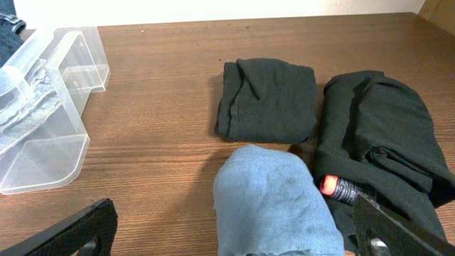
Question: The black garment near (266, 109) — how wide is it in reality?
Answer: 11.5 cm

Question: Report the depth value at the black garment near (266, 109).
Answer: 27.6 cm

